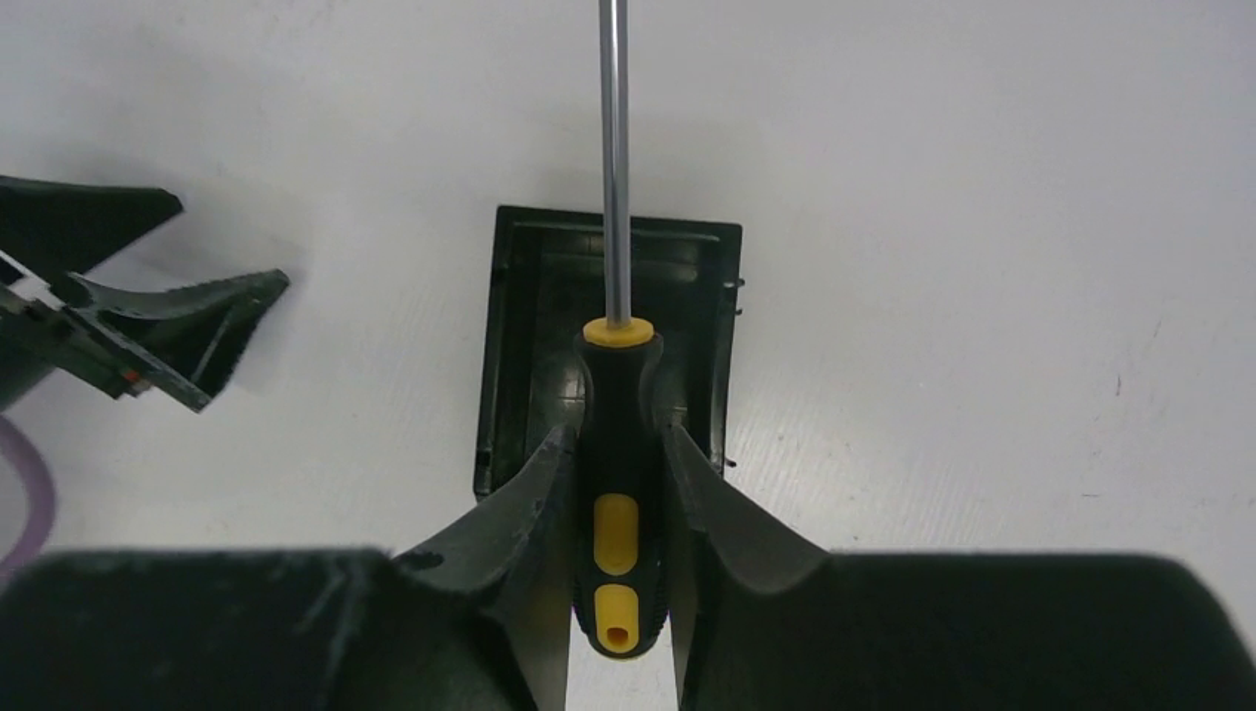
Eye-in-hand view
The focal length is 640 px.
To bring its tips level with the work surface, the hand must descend 23.7cm.
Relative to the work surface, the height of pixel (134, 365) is 11.2cm.
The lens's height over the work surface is 38.6cm.
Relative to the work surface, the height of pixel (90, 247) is 5.2cm.
